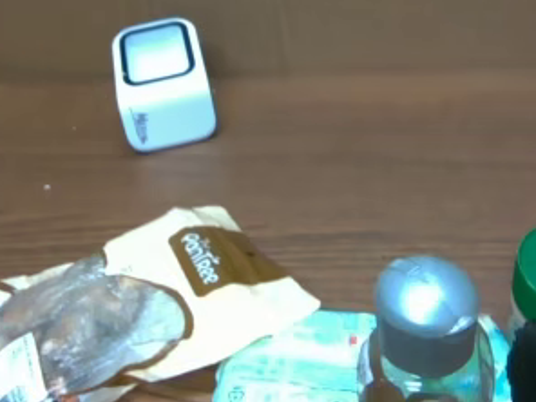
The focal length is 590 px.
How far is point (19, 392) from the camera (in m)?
0.33
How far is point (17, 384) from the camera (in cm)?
33.6
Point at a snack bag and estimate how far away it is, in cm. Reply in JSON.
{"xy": [145, 312], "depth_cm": 37.5}
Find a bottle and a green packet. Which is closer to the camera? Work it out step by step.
Bottle: at (426, 354), depth: about 17.3 cm
Green packet: at (285, 381), depth: about 31.7 cm
Depths: 17.3 < 31.7
Answer: bottle
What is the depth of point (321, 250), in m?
0.43
